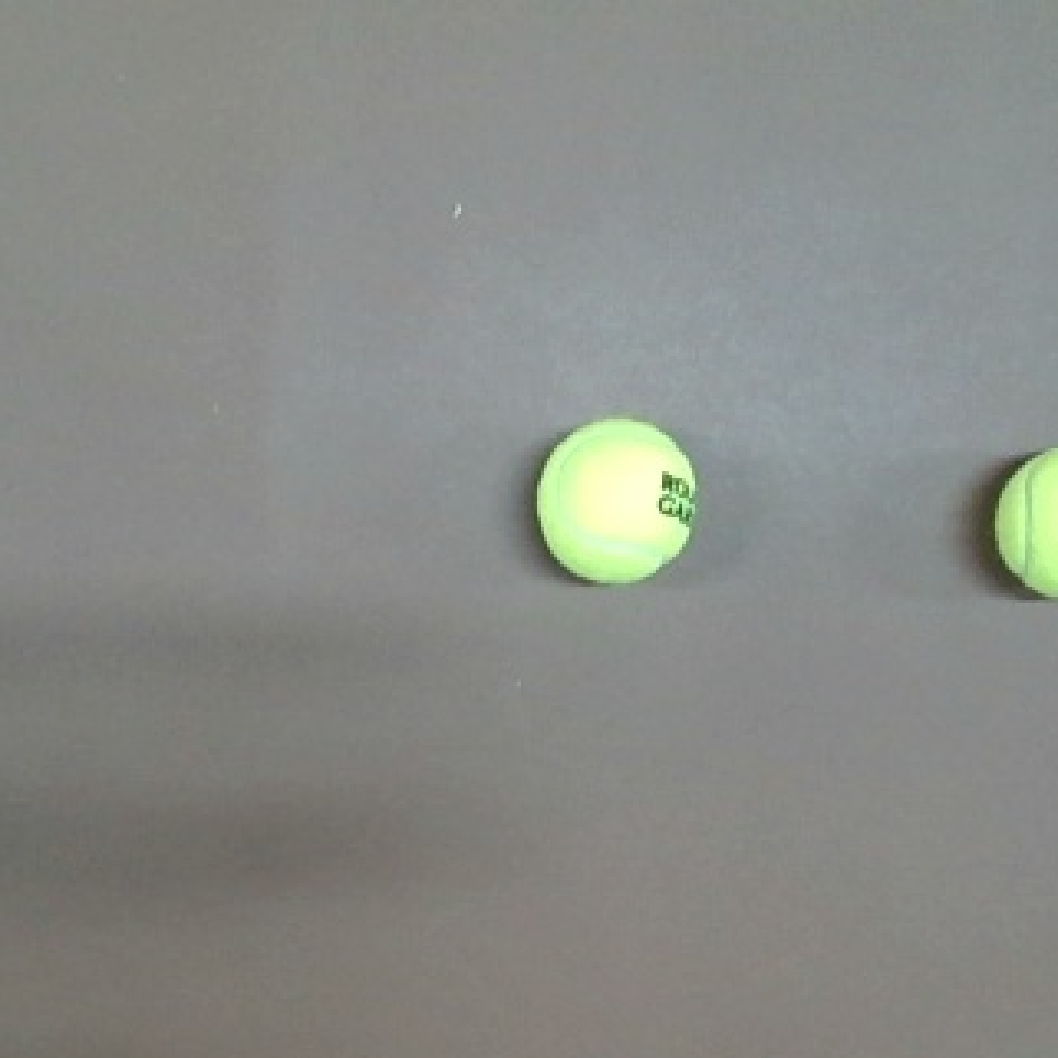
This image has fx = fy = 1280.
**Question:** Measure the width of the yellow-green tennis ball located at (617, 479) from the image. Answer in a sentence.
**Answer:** The real width of the yellow-green tennis ball located at (617, 479) is roughly 0.063 meters.

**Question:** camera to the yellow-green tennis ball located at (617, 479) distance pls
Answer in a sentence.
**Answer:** Looking through the camera, the yellow-green tennis ball located at (617, 479) is about 0.514 meters away.

